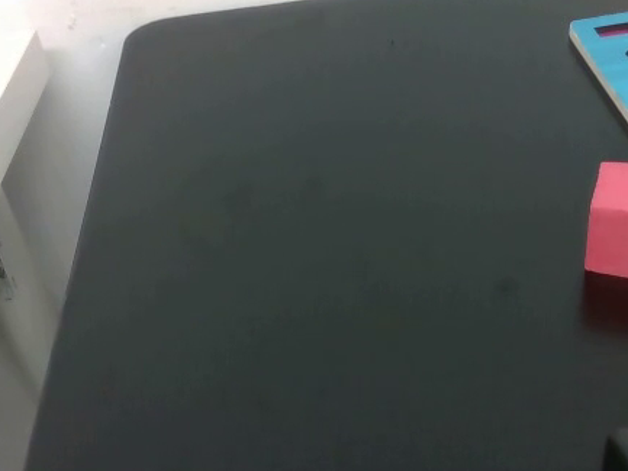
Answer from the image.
- lens-to-surface at [154, 277] distance: 39.9cm.
- deeper of the surface at [26, 176] and the surface at [337, 451]: The surface at [26, 176].
- distance the surface at [26, 176] to the surface at [182, 296]: 37.1cm.
- the surface at [543, 97] observed depth: 48.4cm.
